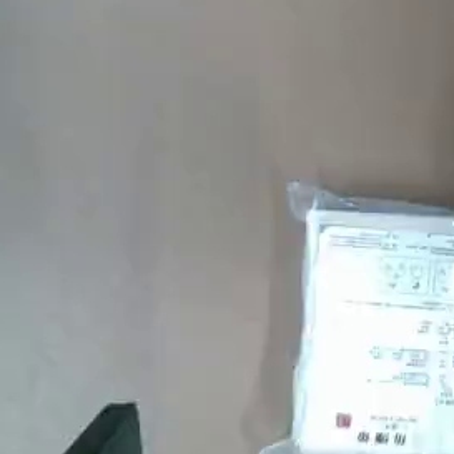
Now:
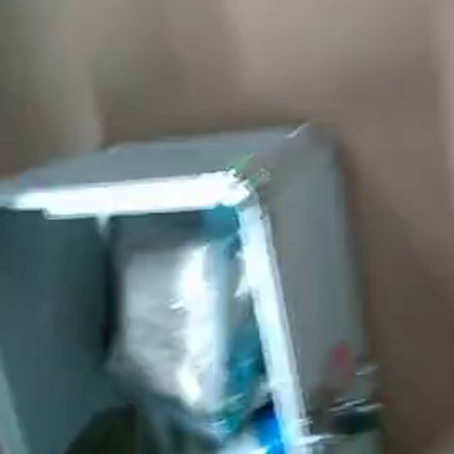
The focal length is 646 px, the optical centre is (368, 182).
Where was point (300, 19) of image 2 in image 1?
out of view
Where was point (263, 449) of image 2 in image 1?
out of view
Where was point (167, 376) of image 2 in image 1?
out of view
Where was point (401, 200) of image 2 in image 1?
out of view
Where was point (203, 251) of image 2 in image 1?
out of view
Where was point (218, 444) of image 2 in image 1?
out of view
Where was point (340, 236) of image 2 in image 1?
out of view
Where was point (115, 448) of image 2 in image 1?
on the gripper
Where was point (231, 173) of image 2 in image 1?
out of view
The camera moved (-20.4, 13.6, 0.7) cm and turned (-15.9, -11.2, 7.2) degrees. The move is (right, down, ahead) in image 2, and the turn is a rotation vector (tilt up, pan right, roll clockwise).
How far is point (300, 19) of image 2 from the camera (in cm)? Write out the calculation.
Match in image 1: out of view, so can't triangulate
Depth ≈ 34.9 cm
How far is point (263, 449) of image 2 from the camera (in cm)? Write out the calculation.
Match in image 1: out of view, so can't triangulate
Depth ≈ 38.0 cm
